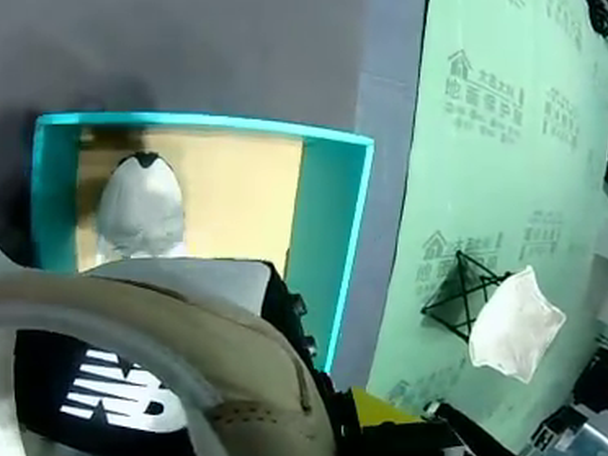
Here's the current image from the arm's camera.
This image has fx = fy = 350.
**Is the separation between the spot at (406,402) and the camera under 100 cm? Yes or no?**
No.

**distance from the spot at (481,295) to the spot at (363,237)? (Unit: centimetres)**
112.2

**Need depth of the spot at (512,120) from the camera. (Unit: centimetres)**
182.8

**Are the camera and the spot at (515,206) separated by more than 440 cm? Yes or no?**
No.

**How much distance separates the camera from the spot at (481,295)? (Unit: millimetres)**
2057

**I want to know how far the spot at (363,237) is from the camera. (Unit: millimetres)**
1526

